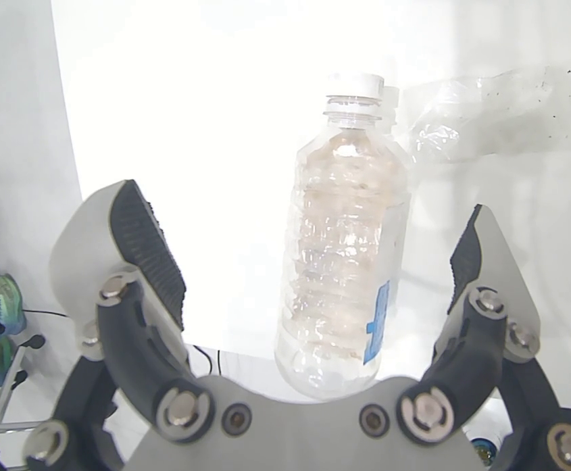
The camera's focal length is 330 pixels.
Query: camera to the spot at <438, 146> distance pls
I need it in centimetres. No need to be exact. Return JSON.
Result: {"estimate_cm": 18}
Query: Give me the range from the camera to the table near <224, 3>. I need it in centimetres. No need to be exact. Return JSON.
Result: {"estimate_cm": 20}
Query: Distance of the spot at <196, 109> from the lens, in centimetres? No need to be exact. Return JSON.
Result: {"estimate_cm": 23}
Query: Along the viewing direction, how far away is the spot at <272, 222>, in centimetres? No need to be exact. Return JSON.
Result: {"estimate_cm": 24}
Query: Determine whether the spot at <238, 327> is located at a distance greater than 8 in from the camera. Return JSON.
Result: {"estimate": true}
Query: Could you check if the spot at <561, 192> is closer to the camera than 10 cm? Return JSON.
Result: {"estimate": false}
